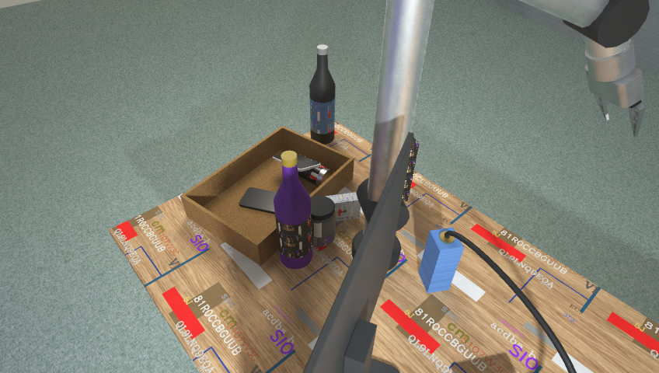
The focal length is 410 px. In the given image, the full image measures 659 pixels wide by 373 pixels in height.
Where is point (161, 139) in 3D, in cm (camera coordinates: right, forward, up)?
(-99.2, 240.7, 27.7)

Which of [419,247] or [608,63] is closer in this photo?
[608,63]

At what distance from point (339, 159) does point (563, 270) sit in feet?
2.008

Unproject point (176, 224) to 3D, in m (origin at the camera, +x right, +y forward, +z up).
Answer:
(-0.386, 1.031, -0.097)

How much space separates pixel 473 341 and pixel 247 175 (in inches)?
28.28

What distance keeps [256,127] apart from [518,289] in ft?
6.749

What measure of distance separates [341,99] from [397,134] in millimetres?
2130

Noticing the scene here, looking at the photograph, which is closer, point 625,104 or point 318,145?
point 625,104

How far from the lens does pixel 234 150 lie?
2338 millimetres

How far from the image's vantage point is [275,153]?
4.084 feet

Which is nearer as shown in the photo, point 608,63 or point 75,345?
point 608,63

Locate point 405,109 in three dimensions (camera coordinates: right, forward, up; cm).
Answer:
(12.4, 66.6, 12.5)

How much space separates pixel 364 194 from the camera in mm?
848

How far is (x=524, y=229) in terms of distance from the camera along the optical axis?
1.915 m

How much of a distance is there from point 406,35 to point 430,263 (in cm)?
47.4

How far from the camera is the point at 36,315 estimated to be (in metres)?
1.565

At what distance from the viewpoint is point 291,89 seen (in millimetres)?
2851

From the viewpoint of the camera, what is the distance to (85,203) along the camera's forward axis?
201.4 centimetres

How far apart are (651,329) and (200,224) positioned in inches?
40.21

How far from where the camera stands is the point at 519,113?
2.659 meters

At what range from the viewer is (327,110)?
1.206 meters

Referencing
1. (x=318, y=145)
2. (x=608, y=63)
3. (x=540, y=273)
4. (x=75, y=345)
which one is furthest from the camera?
(x=75, y=345)

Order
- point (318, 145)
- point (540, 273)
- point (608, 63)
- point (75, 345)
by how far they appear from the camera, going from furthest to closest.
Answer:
1. point (75, 345)
2. point (318, 145)
3. point (540, 273)
4. point (608, 63)
